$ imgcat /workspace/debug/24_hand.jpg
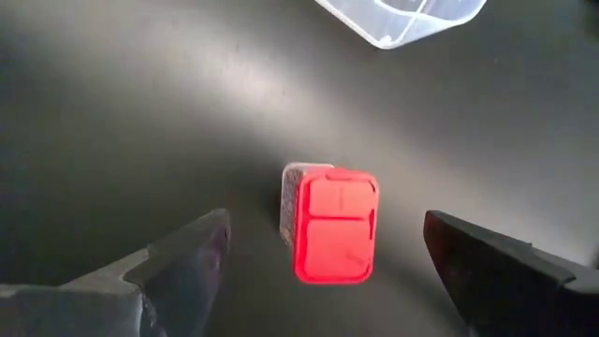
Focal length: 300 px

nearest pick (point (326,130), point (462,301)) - point (462,301)
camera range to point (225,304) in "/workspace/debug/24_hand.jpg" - 243 millimetres
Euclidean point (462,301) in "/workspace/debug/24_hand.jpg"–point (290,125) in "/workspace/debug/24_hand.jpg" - 182 millimetres
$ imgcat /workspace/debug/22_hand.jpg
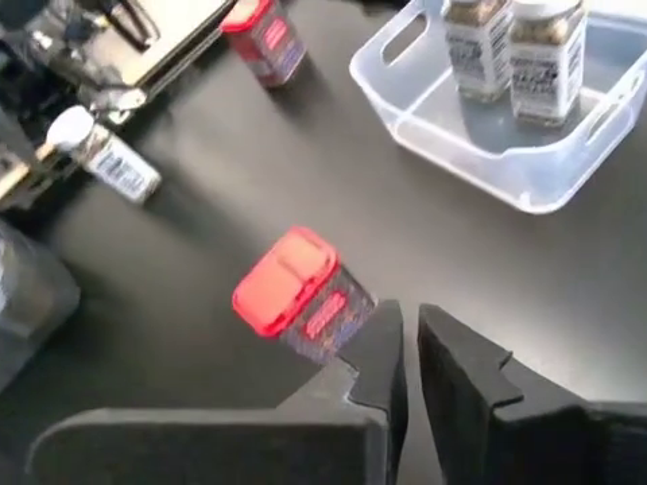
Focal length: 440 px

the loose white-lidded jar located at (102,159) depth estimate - 476 millimetres
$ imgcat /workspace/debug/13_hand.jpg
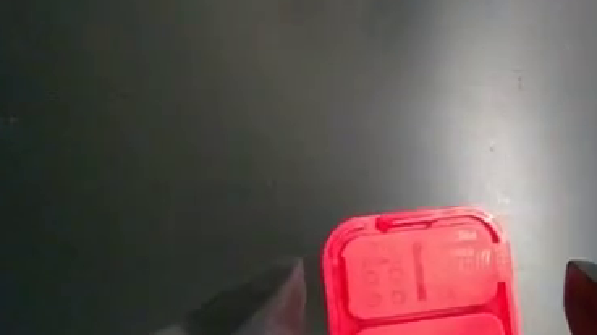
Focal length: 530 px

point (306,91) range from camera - 221 millimetres
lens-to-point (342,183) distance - 212 millimetres
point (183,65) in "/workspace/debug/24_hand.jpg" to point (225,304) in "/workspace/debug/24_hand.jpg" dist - 189 millimetres
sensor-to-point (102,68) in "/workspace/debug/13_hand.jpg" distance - 236 millimetres
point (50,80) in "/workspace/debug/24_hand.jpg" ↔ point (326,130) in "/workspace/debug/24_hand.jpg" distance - 201 millimetres
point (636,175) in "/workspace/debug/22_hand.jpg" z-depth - 288 millimetres
